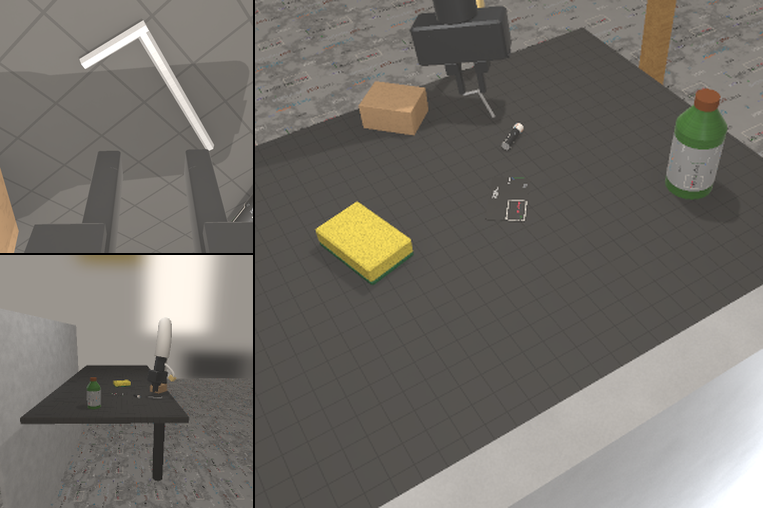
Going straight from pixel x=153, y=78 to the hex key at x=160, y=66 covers 9 millimetres.
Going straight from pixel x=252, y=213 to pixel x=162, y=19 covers 133 millimetres.
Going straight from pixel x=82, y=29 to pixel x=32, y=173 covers 83 millimetres.
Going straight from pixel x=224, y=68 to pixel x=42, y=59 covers 75 millimetres.
